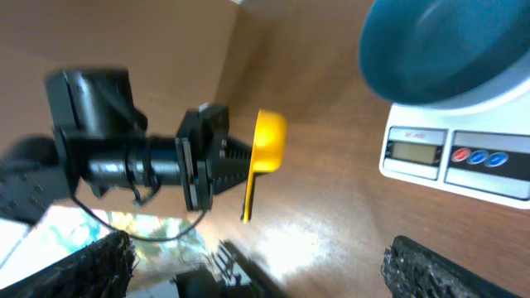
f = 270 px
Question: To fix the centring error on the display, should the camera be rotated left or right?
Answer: right

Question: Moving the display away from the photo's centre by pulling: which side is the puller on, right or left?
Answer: right

